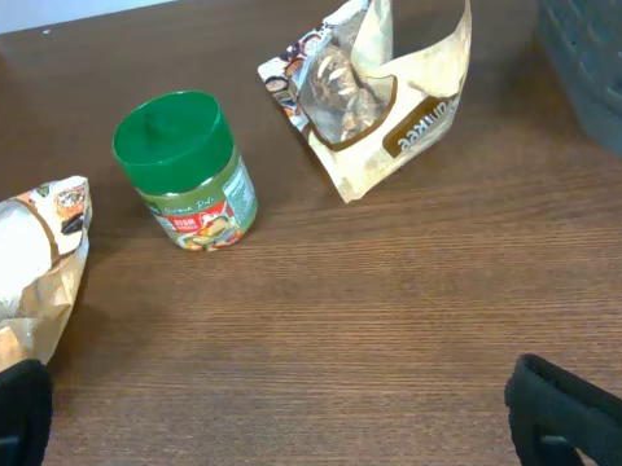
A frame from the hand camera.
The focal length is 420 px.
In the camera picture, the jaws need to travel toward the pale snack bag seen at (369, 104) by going up.
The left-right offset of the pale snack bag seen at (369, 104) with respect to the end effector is 51mm to the right.
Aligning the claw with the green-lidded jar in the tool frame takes 67mm to the left and 14mm up.
